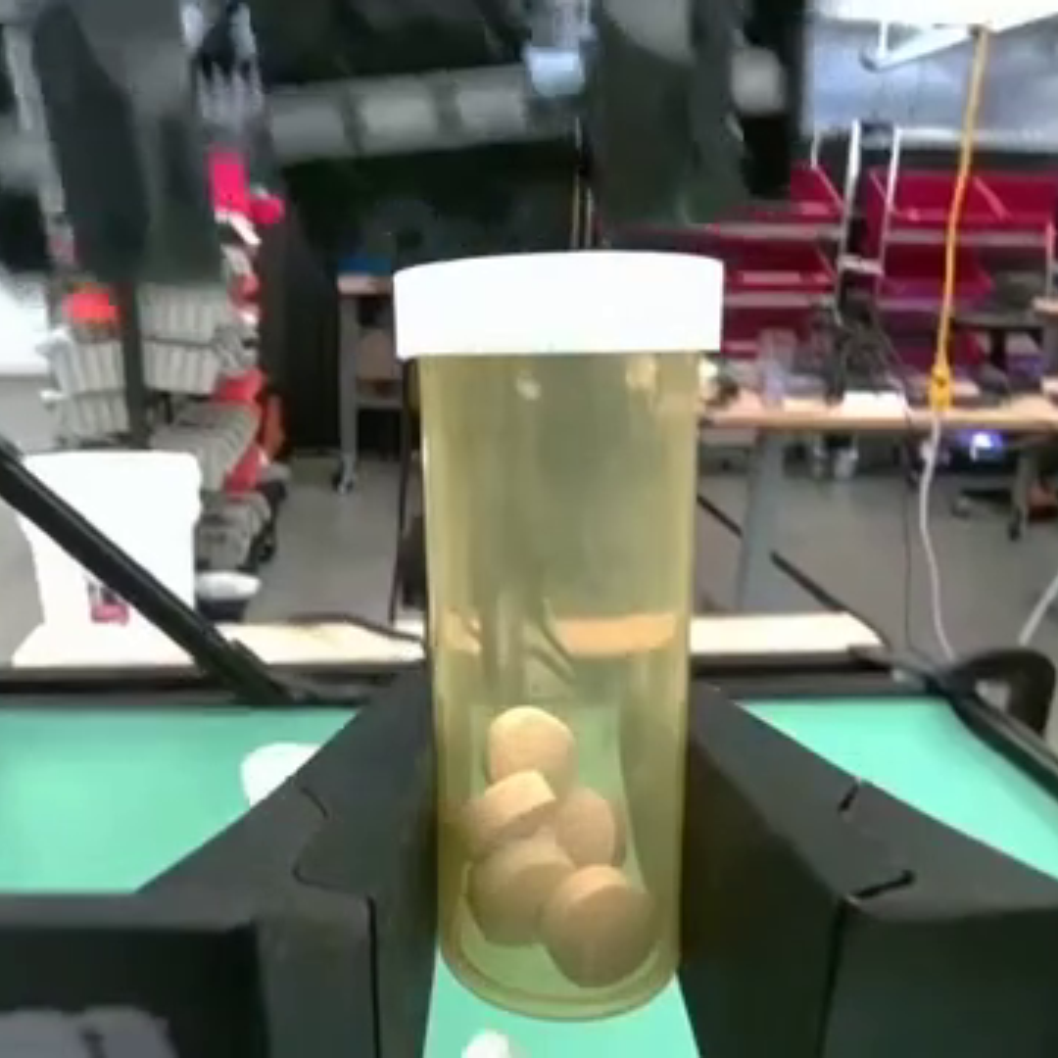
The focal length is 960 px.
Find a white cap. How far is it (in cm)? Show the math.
Location: (598, 298)
Edges: (394, 306), (720, 299)
Apparent size = √((720 − 394)² + (306 − 299)²) = 326 px
Real size ≈ 2.5 cm
Distance = focal length × real size ÷ apparent size = 960 × 2.5 ÷ 326 = 7.4 cm
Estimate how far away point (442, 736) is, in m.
0.083
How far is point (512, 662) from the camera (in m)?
0.075
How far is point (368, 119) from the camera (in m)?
0.206
